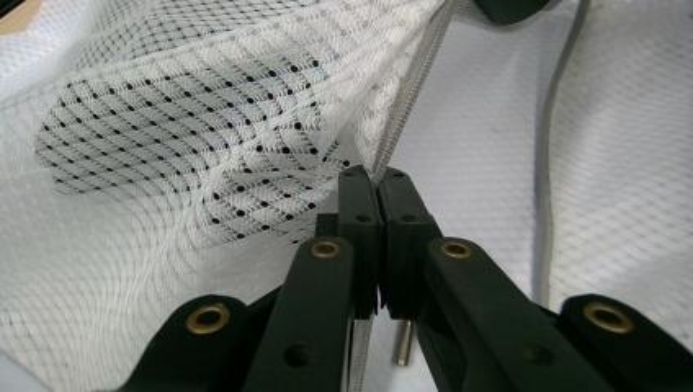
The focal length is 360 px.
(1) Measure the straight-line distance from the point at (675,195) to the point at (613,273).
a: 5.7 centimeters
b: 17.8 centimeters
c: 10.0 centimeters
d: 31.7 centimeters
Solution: a
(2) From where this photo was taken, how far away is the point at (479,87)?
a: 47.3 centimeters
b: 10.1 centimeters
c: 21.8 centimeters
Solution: c
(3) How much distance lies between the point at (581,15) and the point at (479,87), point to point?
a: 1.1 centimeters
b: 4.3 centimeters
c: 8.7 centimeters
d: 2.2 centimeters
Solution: c
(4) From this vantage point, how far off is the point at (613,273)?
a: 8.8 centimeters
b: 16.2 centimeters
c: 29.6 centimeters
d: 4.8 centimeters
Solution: b
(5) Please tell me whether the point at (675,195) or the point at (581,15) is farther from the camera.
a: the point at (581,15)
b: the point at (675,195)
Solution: a
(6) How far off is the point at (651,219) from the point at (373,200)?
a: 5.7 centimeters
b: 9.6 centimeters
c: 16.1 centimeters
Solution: c
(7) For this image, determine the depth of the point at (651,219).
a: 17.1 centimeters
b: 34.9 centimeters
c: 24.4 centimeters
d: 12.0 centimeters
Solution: a
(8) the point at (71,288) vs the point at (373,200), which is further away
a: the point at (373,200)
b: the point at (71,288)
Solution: b
